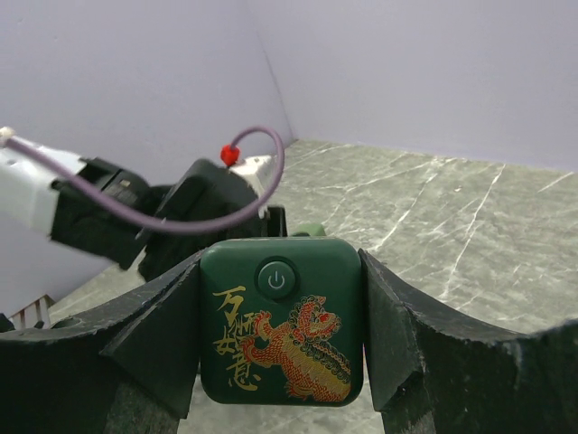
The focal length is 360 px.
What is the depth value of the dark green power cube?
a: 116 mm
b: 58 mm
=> a
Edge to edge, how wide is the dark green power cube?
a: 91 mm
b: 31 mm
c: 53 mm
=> c
